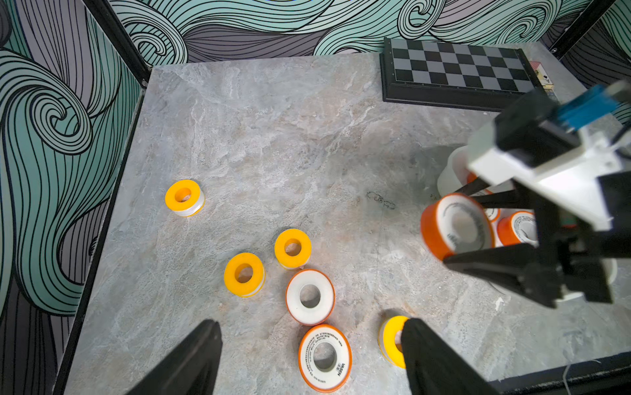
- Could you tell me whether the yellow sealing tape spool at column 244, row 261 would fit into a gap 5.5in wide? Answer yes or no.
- yes
